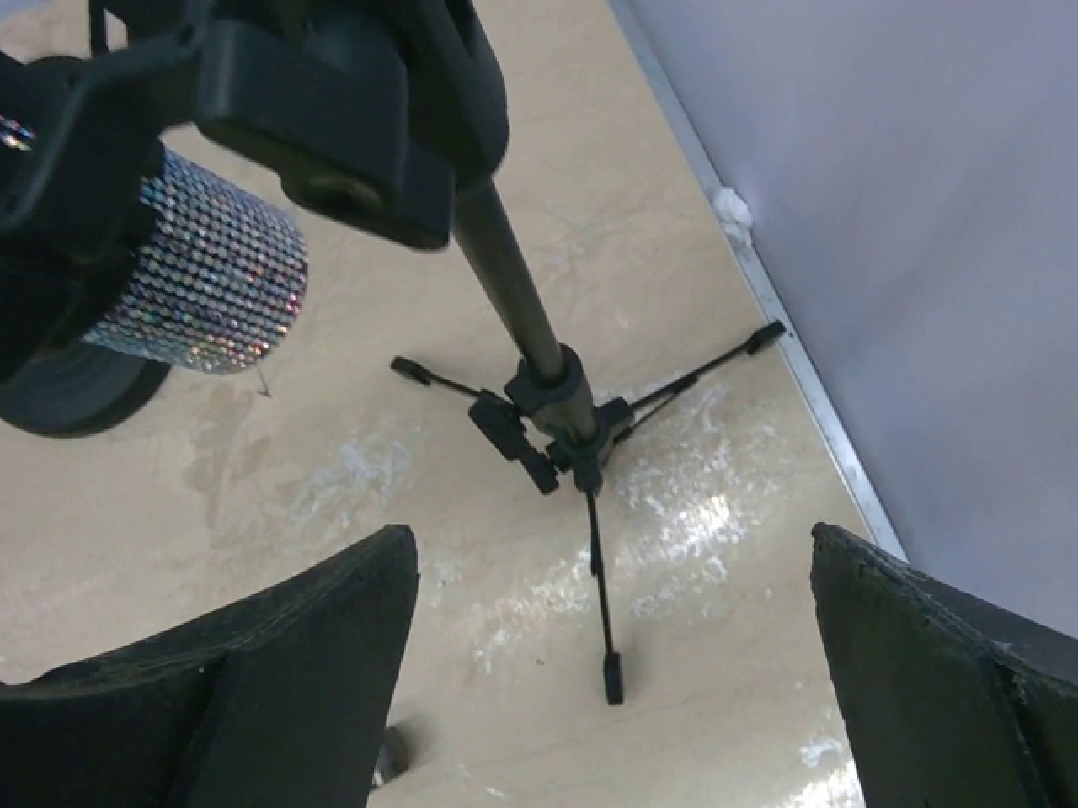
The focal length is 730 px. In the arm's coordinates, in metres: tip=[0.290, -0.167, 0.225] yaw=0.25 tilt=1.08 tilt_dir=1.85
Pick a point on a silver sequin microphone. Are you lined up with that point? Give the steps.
Silver sequin microphone: at (204, 312)
Spot straight below the gripper: (643, 584)
Error right in the image ≈ -0.066 m
Error up in the image ≈ 0.036 m
Image right, in the arm's axes = (cos(yaw), sin(yaw)) = (cos(0.25), sin(0.25)) = (0.969, 0.247)
Image up, in the arm's axes = (-sin(yaw), cos(yaw)) = (-0.247, 0.969)
Move = error right * image right + error up * image up = -0.066 * (0.969, 0.247) + 0.036 * (-0.247, 0.969) = (-0.073, 0.019) m
New position = tip + move = (0.290, -0.167) + (-0.073, 0.019) = (0.217, -0.148) m
Distance to move = sqrt((-0.073)^2 + 0.019^2) = 0.075 m
Lined up (within 0.02 m)? 0.075 >= 0.02, so no
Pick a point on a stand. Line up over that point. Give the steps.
Stand: at (546, 399)
Spot straight below the gripper: (643, 584)
Error right in the image ≈ -0.023 m
Error up in the image ≈ 0.047 m
Image right, in the arm's axes = (cos(yaw), sin(yaw)) = (cos(0.25), sin(0.25)) = (0.969, 0.247)
Image up, in the arm's axes = (-sin(yaw), cos(yaw)) = (-0.247, 0.969)
Move = error right * image right + error up * image up = -0.023 * (0.969, 0.247) + 0.047 * (-0.247, 0.969) = (-0.034, 0.040) m
New position = tip + move = (0.290, -0.167) + (-0.034, 0.040) = (0.256, -0.127) m
Distance to move = sqrt((-0.034)^2 + 0.040^2) = 0.052 m
Lined up to begin with (within 0.02 m)? 0.052 >= 0.02, so no
